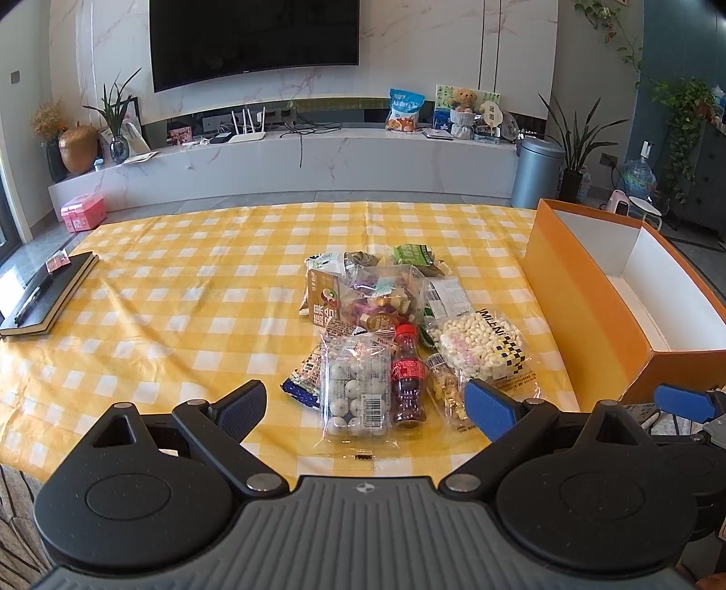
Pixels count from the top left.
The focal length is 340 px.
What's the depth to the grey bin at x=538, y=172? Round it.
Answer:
143 cm
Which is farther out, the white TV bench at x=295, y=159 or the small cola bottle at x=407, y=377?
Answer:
the white TV bench
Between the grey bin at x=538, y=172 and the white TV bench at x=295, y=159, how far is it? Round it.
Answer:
123 cm
